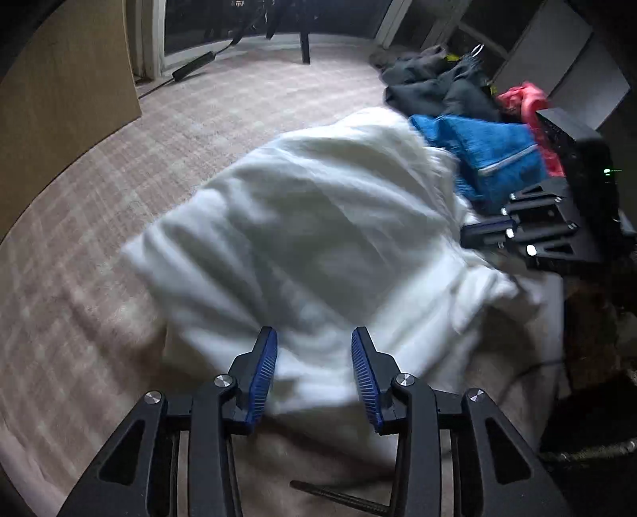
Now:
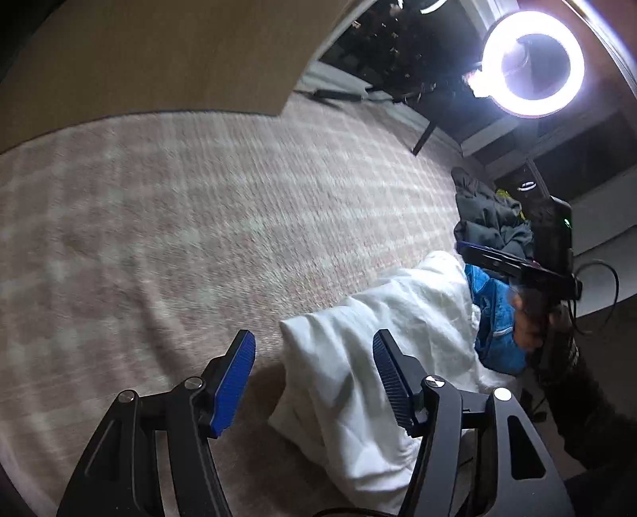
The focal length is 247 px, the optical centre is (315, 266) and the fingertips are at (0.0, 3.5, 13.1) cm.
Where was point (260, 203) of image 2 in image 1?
[133, 180]
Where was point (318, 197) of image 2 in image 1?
[186, 144]
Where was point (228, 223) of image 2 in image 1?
[111, 209]
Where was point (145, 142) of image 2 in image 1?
[53, 200]
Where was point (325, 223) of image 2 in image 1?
[195, 159]
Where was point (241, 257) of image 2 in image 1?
[123, 226]
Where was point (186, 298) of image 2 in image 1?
[92, 278]
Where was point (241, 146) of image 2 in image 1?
[113, 155]
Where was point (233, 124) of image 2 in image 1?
[106, 146]
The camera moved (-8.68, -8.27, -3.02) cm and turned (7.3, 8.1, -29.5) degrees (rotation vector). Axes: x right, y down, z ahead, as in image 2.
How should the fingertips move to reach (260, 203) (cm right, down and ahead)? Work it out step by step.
Match in image 1: (133, 180)
Lens distortion: too large to triangulate
Depth by eye ≈ 18.7 cm
Right of the camera ≈ -4.4 cm
Down from the camera ≈ -5.0 cm
Offset = (right, down, depth) − fingertips = (-4.4, -5.0, 18.7) − (0.0, 3.5, 13.1) = (-4.4, -8.5, 5.6) cm
Between the fingers? no
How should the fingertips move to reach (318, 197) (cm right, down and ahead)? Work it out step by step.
Match in image 1: (186, 144)
Lens distortion: too large to triangulate
Depth by eye ≈ 22.8 cm
Right of the camera = (x − centre x) × depth ÷ focal length = (318 − 315) × 22.8 ÷ 247 = 0.3 cm
Down from the camera = (y − centre y) × depth ÷ focal length = (197 − 266) × 22.8 ÷ 247 = -6.4 cm
Offset = (right, down, depth) − fingertips = (0.3, -6.4, 22.8) − (0.0, 3.5, 13.1) = (0.3, -9.9, 9.7) cm
Between the fingers? no
